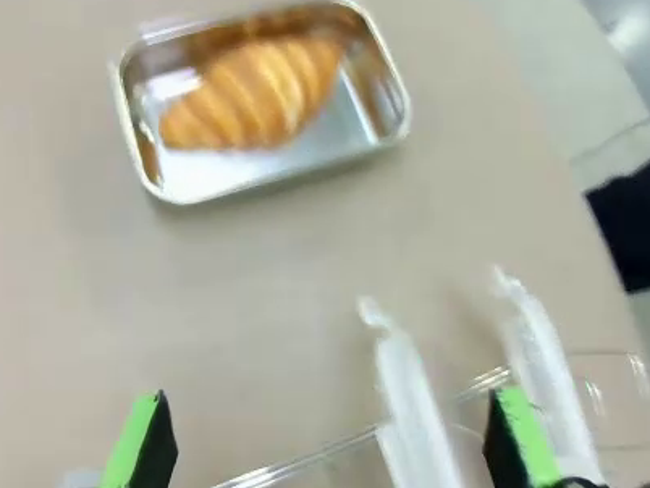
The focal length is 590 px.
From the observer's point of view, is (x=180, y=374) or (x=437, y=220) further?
(x=437, y=220)

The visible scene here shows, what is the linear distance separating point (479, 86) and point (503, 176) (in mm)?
81

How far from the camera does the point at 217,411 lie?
1.211 feet

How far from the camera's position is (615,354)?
426mm

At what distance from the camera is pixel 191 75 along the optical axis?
0.416 m

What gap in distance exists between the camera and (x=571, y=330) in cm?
42.5

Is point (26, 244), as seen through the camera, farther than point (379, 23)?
No

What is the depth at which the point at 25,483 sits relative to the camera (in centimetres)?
33.3

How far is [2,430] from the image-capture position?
13.37 inches

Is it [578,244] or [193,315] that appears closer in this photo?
[193,315]

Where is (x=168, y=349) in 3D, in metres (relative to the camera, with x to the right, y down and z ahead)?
(-0.102, 0.070, 0.373)

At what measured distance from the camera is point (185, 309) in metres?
0.382

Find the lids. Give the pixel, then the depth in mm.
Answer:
(416,441), 347 mm

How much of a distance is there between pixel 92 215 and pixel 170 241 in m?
0.059

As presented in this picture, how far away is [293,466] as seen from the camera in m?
0.368

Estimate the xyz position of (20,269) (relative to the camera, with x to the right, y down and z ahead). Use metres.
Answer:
(-0.210, 0.019, 0.369)

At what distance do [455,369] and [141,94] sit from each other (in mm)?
300

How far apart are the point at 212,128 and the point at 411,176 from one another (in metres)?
0.150
